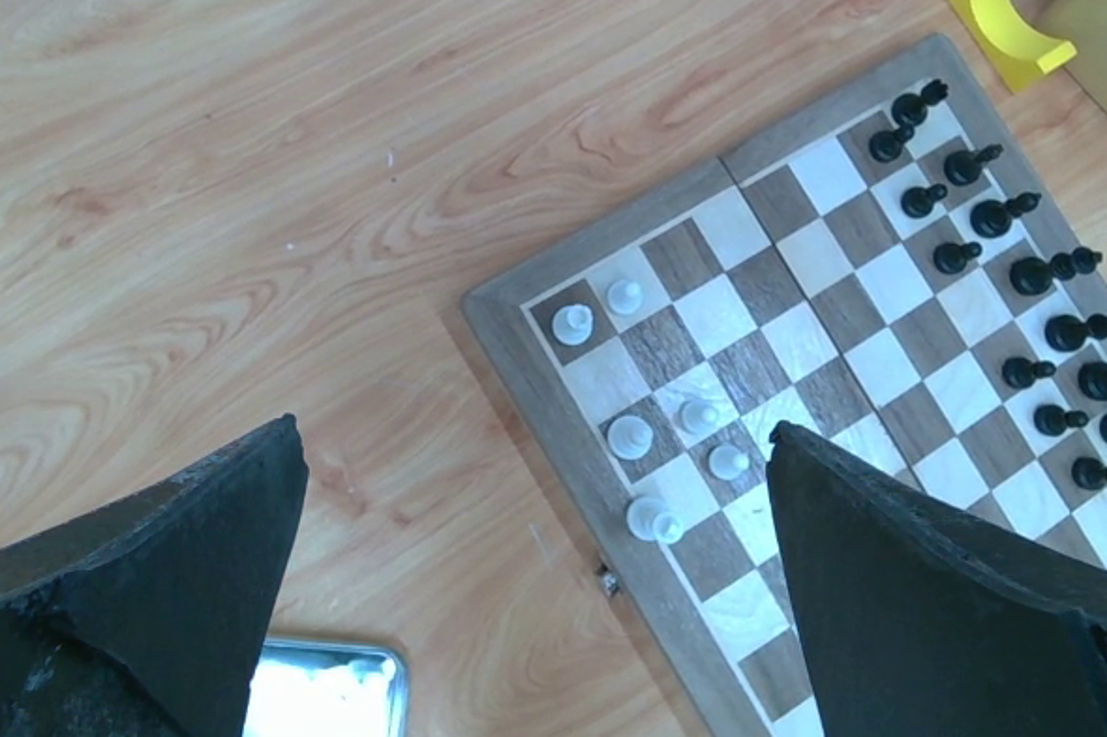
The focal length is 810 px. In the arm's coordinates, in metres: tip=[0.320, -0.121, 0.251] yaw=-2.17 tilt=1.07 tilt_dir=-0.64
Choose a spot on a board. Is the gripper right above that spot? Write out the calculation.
Board: at (802, 325)
Where the gripper would land: (500, 467)
Gap right in the picture ≈ 0.141 m
Gap up in the picture ≈ 0.067 m
Picture right, in the arm's axes = (cos(yaw), sin(yaw)) = (cos(-2.17), sin(-2.17)) = (-0.564, -0.826)
Picture up, in the arm's axes = (-sin(yaw), cos(yaw)) = (0.826, -0.564)
Move = gap right × picture right + gap up × picture up = 0.141 × (-0.564, -0.826) + 0.067 × (0.826, -0.564) = (-0.024, -0.154) m
New position = tip + move = (0.320, -0.121) + (-0.024, -0.154) = (0.296, -0.275) m
Distance to move = √((-0.024)² + (-0.154)²) = 0.156 m
Lined up (within 0.02 m)? 0.156 ≥ 0.02, so no
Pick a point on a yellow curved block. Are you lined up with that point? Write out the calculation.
Yellow curved block: at (1023, 53)
Where the gripper would land: (500, 467)
Gap right in the picture ≈ 0.273 m
Gap up in the picture ≈ 0.221 m
Picture right, in the arm's axes = (cos(yaw), sin(yaw)) = (cos(-2.17), sin(-2.17)) = (-0.564, -0.826)
Picture up, in the arm's axes = (-sin(yaw), cos(yaw)) = (0.826, -0.564)
Move = gap right × picture right + gap up × picture up = 0.273 × (-0.564, -0.826) + 0.221 × (0.826, -0.564) = (0.029, -0.350) m
New position = tip + move = (0.320, -0.121) + (0.029, -0.350) = (0.349, -0.471) m
Distance to move = √(0.029² + (-0.350)²) = 0.351 m
Lined up (within 0.02 m)? 0.351 ≥ 0.02, so no
